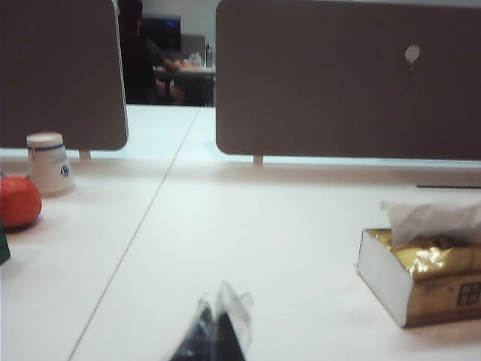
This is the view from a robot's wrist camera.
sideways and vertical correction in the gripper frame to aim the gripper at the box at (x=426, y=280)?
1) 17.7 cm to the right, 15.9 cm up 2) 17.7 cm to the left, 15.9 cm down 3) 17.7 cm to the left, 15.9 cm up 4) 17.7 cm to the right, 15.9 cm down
4

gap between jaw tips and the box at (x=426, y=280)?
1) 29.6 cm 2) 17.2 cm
1

